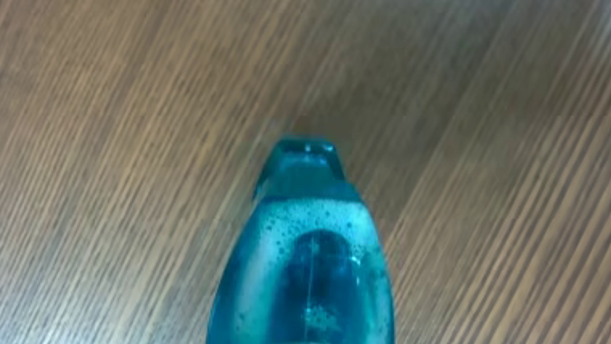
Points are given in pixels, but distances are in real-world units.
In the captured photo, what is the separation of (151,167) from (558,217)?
0.633ft

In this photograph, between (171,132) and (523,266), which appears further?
(523,266)

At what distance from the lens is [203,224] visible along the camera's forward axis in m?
0.23

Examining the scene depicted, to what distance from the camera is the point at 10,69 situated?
217mm

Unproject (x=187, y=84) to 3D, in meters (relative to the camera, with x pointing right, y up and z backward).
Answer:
(-0.051, 0.038, -0.227)

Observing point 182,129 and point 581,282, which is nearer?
point 182,129

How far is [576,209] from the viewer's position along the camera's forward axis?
9.98 inches

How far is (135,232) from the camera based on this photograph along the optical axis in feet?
0.74

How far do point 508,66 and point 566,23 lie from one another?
3.5cm

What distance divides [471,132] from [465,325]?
0.304 ft

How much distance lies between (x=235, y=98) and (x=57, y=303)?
4.67 inches

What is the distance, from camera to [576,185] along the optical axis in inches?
9.95

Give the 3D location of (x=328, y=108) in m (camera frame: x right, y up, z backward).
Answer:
(0.010, 0.028, -0.235)

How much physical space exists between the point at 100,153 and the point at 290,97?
3.36 inches

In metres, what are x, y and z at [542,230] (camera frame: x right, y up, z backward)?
(0.115, -0.029, -0.252)

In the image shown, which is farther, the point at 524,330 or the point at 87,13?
the point at 524,330

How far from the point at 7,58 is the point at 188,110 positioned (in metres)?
0.08

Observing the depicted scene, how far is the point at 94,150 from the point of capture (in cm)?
22.3

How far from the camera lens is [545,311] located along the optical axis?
0.25 metres

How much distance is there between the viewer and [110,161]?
224 mm

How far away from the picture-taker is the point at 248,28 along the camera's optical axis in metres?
0.23
